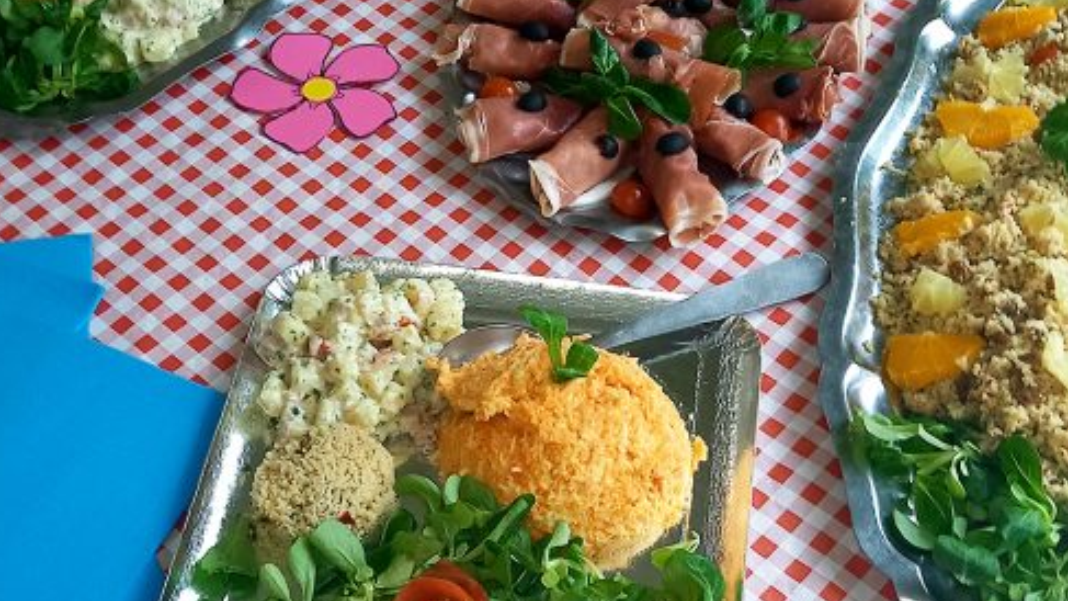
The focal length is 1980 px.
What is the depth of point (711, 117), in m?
1.151
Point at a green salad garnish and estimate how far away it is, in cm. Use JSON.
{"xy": [1003, 527], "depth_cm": 96.7}
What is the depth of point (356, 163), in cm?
119.8
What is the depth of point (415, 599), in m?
0.949
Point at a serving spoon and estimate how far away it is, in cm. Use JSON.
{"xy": [674, 314], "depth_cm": 108.3}
